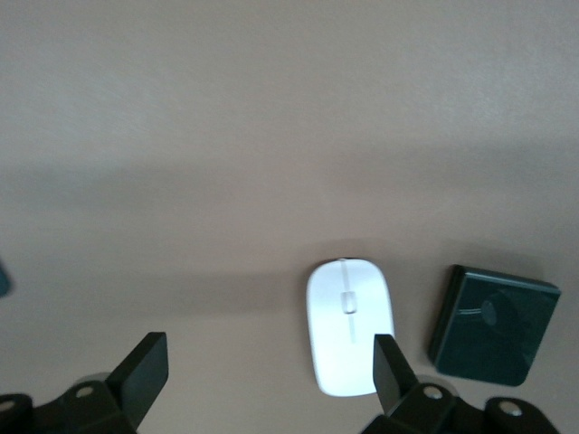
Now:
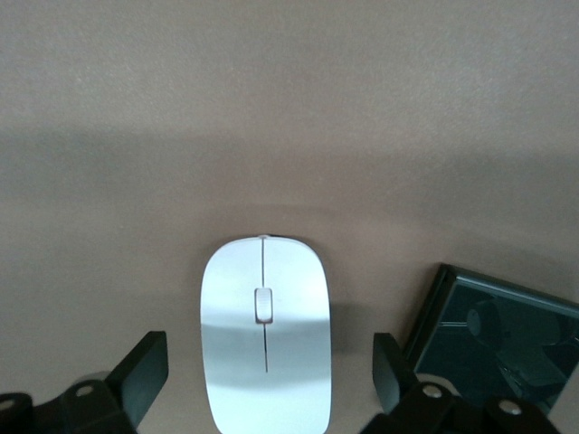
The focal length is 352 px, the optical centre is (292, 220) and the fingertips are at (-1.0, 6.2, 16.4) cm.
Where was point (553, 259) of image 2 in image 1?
[527, 255]
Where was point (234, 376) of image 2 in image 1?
[334, 349]
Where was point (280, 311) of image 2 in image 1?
[358, 305]
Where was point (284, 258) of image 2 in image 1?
[358, 272]
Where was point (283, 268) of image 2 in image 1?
[358, 279]
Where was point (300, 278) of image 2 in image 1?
[370, 284]
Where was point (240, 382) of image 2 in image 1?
[337, 352]
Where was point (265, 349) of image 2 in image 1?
[352, 330]
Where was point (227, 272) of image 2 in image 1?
[322, 284]
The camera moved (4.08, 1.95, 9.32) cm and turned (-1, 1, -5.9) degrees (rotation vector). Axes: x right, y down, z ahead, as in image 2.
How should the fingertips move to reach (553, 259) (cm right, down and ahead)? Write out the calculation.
Match in image 1: (527, 255)
Lens distortion: small
Corrected for the turn = (527, 255) rotated by (1, -1, 5.9) degrees = (513, 272)
Parallax in x = 513 − 553 = -40 px
Pixels from centre = 513 − 292 = 221 px
Depth = (focal length × move right − pixels from centre × move ahead) ÷ parallax = (352 × 4.08 − 221 × 9.32) ÷ (-40) = (1436.16 − 2059.72) ÷ (-40) = -623.56 ÷ (-40) = 15.6 cm
Right of the camera = (x − centre x) × depth ÷ focal length = (553 − 292) × 15.6 ÷ 352 = 11.6 cm
Down from the camera = (y − centre y) × depth ÷ focal length = (259 − 220) × 15.6 ÷ 352 = 1.7 cm
Offset = (right, down, depth) − fingertips = (11.6, 1.7, 15.6) − (-1.0, 6.2, 16.4) = (12.6, -4.5, -0.8) cm
Between the fingers? no
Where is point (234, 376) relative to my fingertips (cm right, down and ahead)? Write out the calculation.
Match in image 1: (334, 349)
Lens distortion: small
Corrected for the turn = (334, 349) rotated by (1, -1, 5.9) degrees = (314, 345)
Parallax in x = 314 − 234 = 80 px
Pixels from centre = 314 − 292 = 22 px
Depth = (focal length × move right − pixels from centre × move ahead) ÷ parallax = (352 × 4.08 − 22 × 9.32) ÷ 80 = (1436.16 − 205.04) ÷ 80 = 1231.12 ÷ 80 = 15.4 cm
Right of the camera = (x − centre x) × depth ÷ focal length = (234 − 292) × 15.4 ÷ 352 = -2.5 cm
Down from the camera = (y − centre y) × depth ÷ focal length = (376 − 220) × 15.4 ÷ 352 = 6.8 cm
Offset = (right, down, depth) − fingertips = (-2.5, 6.8, 15.4) − (-1.0, 6.2, 16.4) = (-1.5, 0.6, -1.0) cm
Between the fingers? yes
